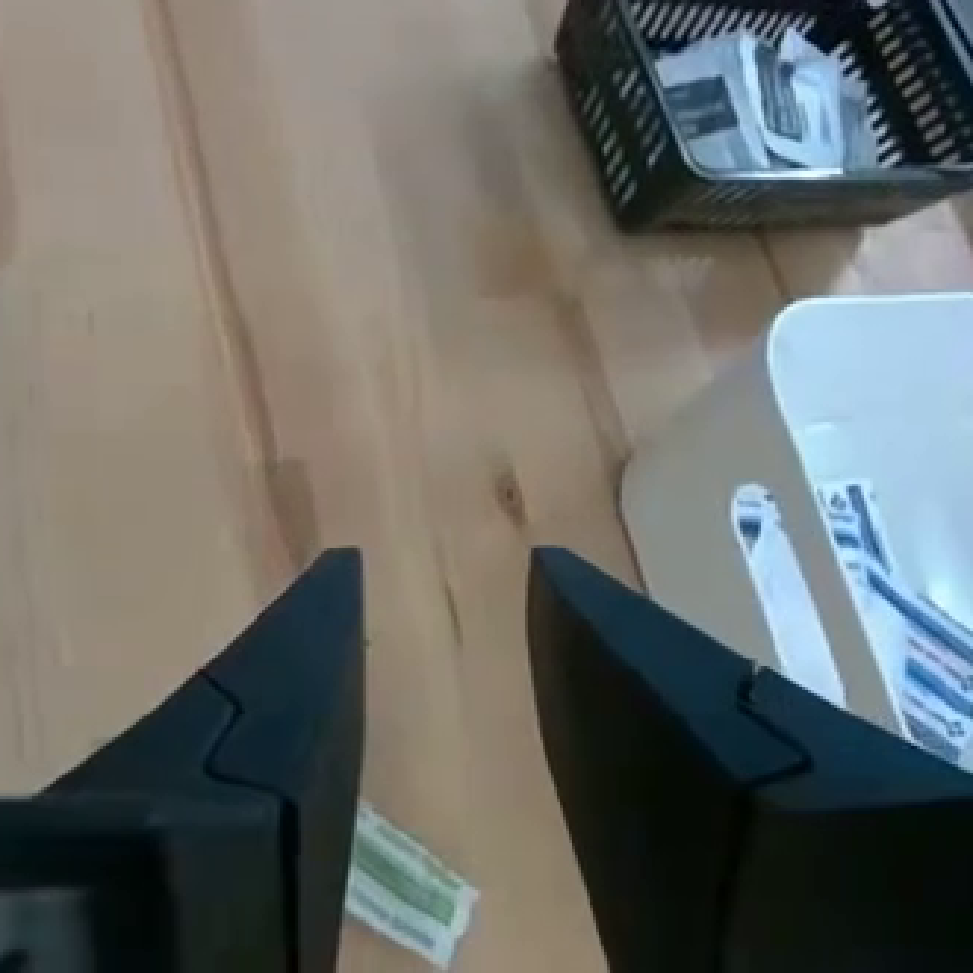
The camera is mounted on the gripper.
How far must I push the gripper forward so the fingertips line up with the yellow-green strip at (408, 880)? A rough figure will do. Answer: 9 cm
by how far is the yellow-green strip at (408, 880) above or below the gripper axis in the wrist cam image
A rough figure will do. Answer: down by 13 cm
